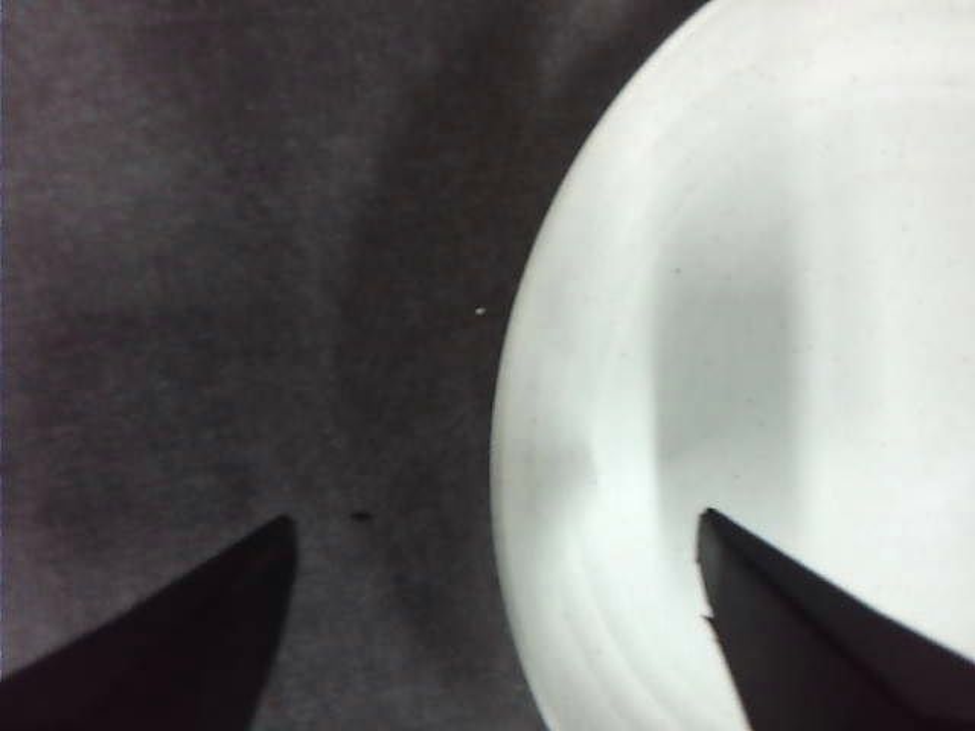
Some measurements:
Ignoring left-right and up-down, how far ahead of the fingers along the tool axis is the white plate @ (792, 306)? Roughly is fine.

about 4 centimetres

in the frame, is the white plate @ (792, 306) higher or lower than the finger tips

higher

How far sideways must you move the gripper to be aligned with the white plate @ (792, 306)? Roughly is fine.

right by 6 centimetres

